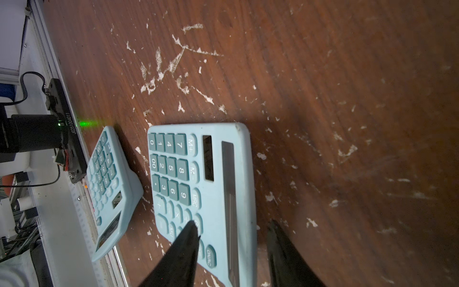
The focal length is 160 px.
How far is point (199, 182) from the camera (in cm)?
13.2
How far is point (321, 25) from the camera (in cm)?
9.8
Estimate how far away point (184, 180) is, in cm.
14.2
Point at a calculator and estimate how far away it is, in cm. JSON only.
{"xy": [201, 168], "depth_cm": 12.7}
